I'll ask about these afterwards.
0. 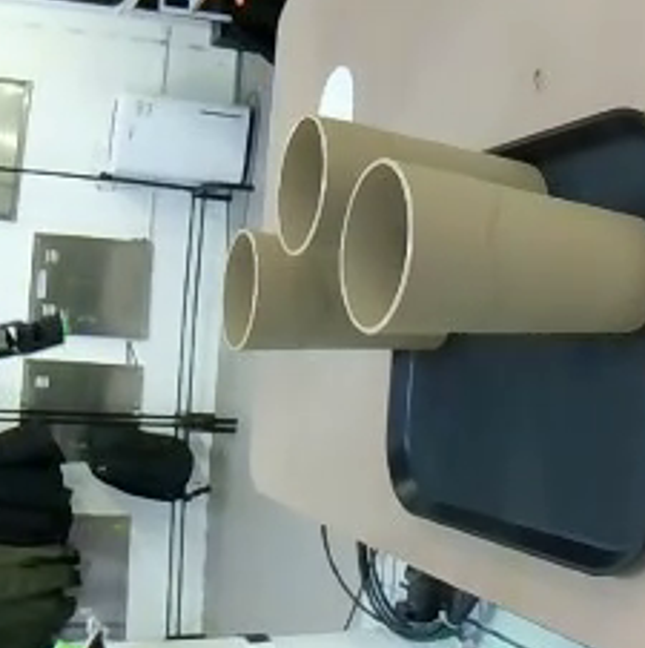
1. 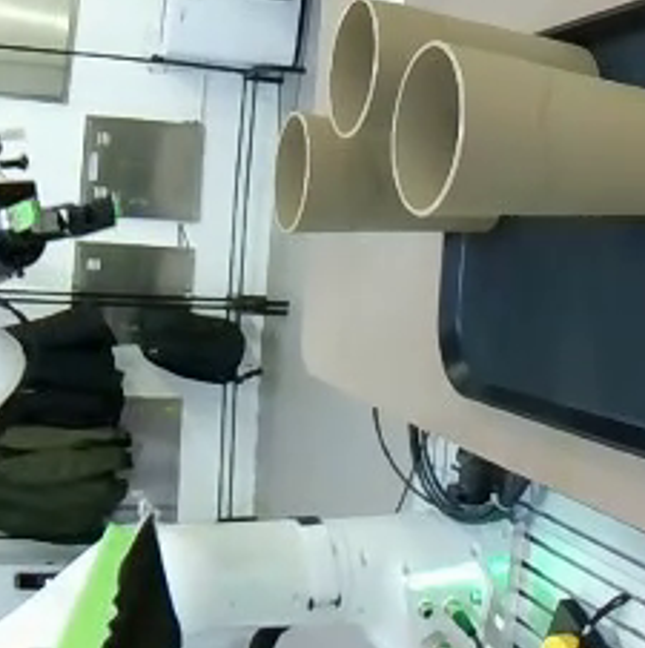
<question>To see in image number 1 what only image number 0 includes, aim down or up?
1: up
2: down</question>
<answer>1: up</answer>
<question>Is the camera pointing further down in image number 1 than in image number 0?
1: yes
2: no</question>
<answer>1: yes</answer>
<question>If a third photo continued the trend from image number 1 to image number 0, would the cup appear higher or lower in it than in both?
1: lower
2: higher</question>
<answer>1: lower</answer>
